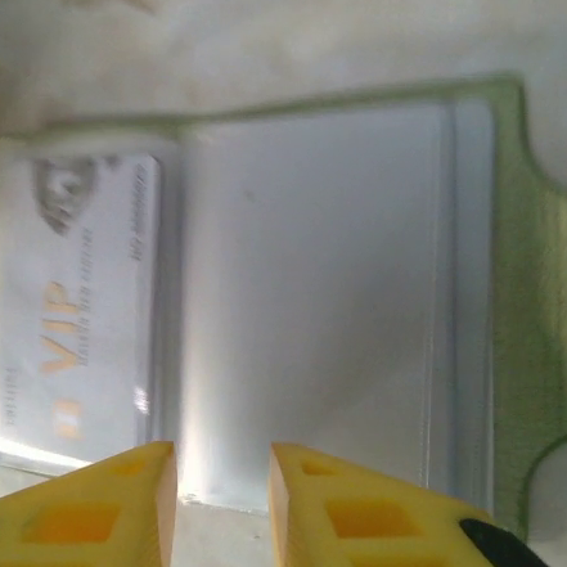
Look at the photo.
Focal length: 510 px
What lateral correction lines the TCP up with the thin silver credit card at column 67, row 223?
47 mm to the left.
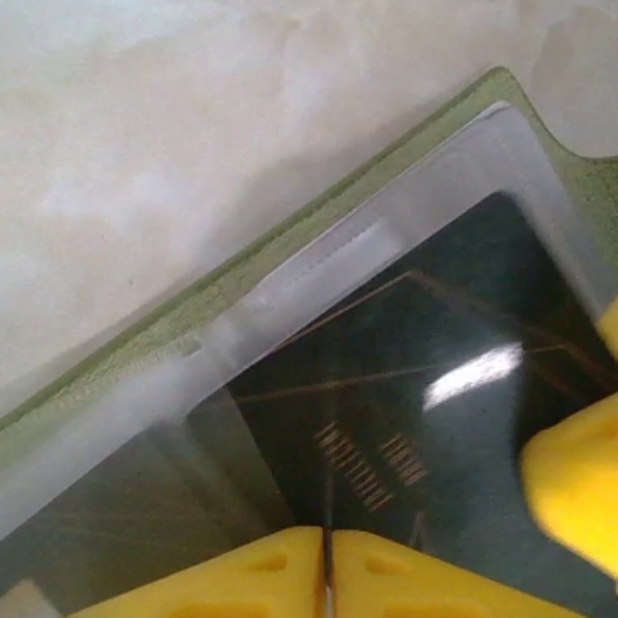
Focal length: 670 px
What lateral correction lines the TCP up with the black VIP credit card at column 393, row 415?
10 mm to the right.
